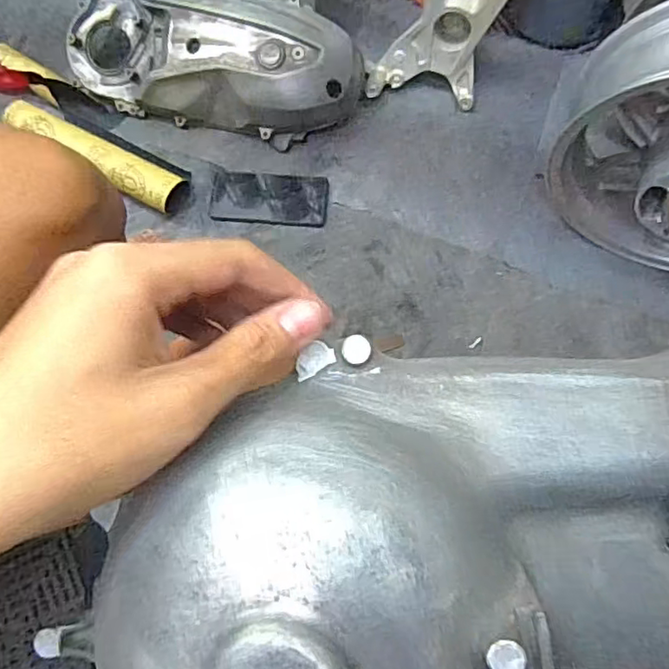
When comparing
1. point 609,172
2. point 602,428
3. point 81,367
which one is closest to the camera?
point 81,367

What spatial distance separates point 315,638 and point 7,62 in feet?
3.118

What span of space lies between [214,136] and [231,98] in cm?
7.4

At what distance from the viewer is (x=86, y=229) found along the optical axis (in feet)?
1.161

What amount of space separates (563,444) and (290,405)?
0.105m

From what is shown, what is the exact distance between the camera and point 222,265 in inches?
8.14

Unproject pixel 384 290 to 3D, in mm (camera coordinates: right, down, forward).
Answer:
(69, -60, 787)

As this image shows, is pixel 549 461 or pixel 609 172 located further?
pixel 609 172

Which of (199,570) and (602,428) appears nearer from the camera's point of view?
(199,570)

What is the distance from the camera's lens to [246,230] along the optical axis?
2.687 feet

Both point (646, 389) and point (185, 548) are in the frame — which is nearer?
point (185, 548)

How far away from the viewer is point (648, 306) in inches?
31.57

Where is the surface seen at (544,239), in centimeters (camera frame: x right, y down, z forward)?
(29.6, -13.4, 80.3)

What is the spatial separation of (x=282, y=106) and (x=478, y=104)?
0.300m

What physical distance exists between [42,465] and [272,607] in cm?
8.0

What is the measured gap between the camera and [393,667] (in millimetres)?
172

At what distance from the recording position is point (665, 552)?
21.6cm

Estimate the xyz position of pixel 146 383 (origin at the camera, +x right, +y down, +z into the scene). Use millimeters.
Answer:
(-60, 16, 182)

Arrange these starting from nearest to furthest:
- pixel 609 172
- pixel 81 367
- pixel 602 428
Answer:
pixel 81 367, pixel 602 428, pixel 609 172

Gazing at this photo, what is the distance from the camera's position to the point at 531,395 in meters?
0.218

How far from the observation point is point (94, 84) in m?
0.852

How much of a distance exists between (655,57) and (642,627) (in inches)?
25.41

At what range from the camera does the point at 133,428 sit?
0.579ft
